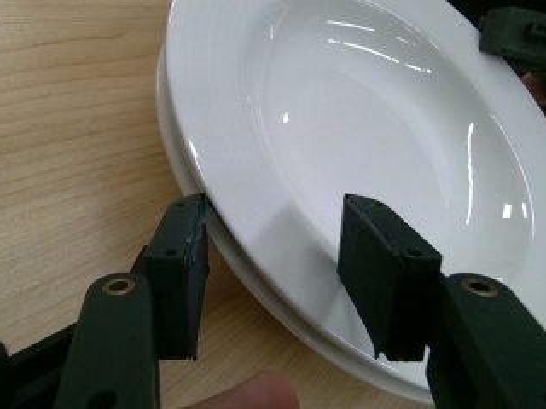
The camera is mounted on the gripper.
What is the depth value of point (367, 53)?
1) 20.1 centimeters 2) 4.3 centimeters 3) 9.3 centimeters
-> 1)
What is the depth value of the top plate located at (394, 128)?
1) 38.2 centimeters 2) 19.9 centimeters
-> 2)
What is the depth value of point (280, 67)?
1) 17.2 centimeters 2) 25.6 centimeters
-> 1)
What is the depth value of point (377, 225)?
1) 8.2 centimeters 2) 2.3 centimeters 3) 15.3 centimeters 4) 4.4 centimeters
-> 1)
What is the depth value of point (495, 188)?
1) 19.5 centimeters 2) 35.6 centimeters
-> 1)
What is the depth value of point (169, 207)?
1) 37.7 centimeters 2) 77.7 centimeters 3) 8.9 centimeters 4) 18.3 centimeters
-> 3)
